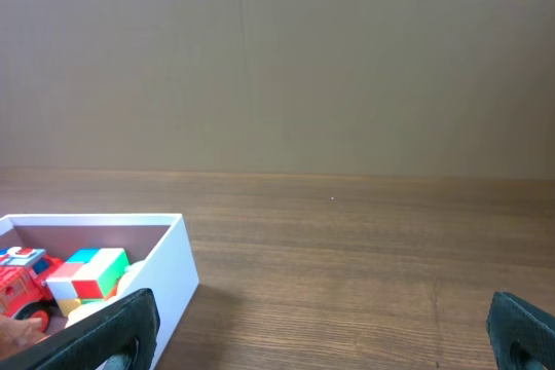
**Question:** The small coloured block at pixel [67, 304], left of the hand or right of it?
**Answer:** left

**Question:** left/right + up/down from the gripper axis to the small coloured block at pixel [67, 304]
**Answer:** 0.251 m left / 0.167 m down

